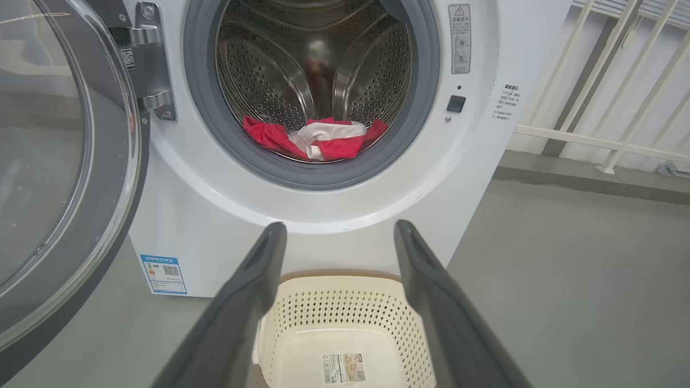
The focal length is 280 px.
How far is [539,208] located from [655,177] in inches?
39.37

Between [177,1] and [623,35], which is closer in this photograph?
[177,1]

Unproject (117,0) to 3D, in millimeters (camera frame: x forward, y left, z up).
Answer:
(282, 238, 204)

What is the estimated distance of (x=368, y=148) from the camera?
1.634ft

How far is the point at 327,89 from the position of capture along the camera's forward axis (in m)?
0.756

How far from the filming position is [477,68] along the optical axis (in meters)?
0.395

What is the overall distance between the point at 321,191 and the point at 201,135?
0.207 m

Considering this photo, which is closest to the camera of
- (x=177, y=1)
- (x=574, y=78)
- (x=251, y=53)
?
(x=177, y=1)

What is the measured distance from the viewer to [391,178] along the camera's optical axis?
1.573 ft

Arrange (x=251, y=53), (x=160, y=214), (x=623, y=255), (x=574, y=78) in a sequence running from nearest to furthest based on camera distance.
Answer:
(x=160, y=214) < (x=251, y=53) < (x=623, y=255) < (x=574, y=78)

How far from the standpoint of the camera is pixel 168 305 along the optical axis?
0.589 m

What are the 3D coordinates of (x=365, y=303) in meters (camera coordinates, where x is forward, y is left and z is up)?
(0.590, -0.045, -0.236)

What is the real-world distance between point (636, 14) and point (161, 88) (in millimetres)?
1881

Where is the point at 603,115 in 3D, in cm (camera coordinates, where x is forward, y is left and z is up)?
(144.9, -136.1, 41.4)

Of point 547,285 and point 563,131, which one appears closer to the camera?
point 547,285

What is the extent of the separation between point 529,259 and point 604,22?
1217mm

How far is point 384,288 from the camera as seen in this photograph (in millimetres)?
570

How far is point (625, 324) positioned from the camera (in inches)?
29.01

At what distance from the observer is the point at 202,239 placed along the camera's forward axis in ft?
1.634

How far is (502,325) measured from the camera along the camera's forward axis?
67.4 centimetres

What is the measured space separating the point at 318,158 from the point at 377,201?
13.6cm

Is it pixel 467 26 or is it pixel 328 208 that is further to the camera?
pixel 328 208

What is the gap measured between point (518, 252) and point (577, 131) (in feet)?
3.451
